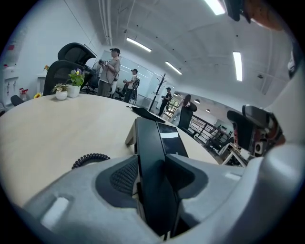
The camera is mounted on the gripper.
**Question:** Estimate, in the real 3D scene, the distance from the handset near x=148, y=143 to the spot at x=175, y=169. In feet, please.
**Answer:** 0.2 feet.

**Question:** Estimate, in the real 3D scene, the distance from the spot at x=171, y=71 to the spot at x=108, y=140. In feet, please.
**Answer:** 19.4 feet.

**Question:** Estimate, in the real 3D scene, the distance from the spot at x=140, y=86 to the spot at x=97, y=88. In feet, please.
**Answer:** 8.4 feet.

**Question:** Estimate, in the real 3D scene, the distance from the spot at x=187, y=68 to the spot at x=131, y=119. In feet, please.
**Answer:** 18.0 feet.

